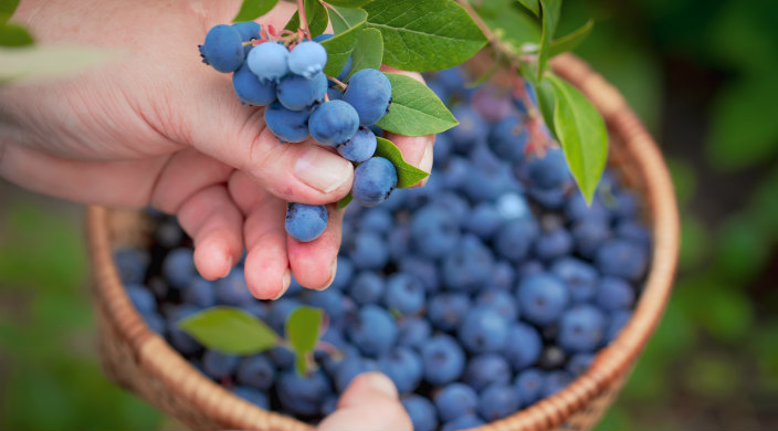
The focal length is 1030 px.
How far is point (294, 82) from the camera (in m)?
0.186
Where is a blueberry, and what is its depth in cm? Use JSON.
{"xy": [468, 264], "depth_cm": 30.3}
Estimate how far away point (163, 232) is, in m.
0.317
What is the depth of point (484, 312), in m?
0.296
